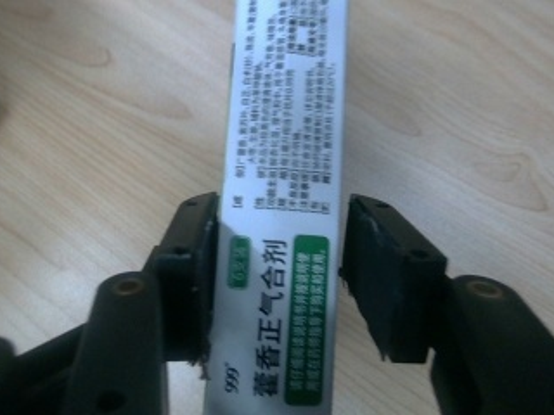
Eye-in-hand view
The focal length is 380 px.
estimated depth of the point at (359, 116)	0.19 m
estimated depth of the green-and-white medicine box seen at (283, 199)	0.09 m
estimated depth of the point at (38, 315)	0.16 m
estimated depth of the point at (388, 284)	0.08 m
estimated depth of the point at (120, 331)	0.06 m
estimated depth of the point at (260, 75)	0.09 m
